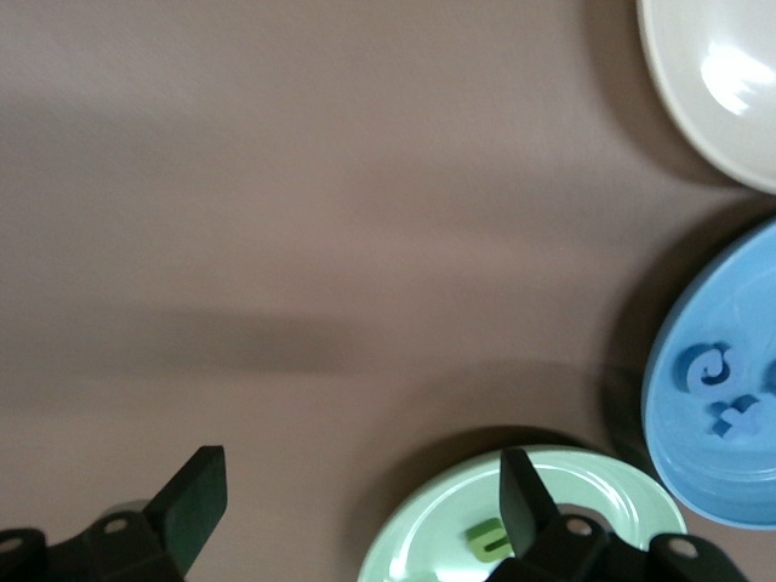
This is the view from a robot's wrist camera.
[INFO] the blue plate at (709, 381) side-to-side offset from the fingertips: Right 18.7 centimeters.
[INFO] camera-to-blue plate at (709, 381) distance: 25.9 centimeters.
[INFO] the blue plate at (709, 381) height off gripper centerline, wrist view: Up 0.6 centimeters.
